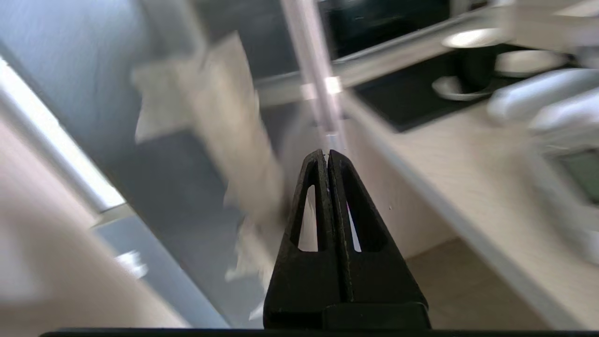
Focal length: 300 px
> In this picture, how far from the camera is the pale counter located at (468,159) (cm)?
About 45.3 centimetres
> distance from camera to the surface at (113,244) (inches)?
About 28.8 inches
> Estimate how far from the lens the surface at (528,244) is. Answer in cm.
About 31.9 centimetres
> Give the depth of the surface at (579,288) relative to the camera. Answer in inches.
About 10.7 inches
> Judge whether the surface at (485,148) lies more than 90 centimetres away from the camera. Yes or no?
No
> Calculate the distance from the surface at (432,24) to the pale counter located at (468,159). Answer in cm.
About 58.9 centimetres
